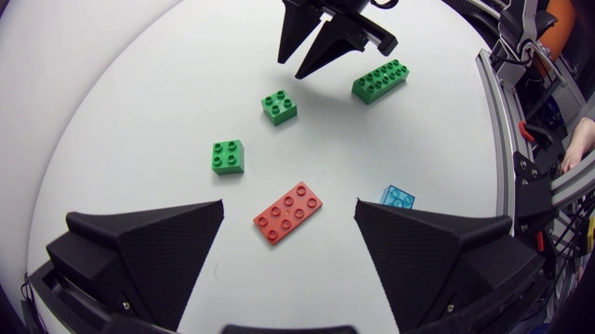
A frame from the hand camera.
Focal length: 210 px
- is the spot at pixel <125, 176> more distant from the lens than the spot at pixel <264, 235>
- Yes
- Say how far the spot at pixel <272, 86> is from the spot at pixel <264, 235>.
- About 19.0 cm
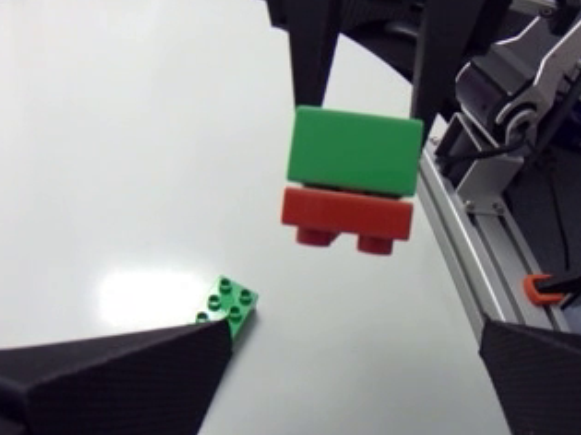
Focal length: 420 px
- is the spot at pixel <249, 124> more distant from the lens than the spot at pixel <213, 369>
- Yes
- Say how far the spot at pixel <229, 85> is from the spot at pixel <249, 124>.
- About 8.3 cm
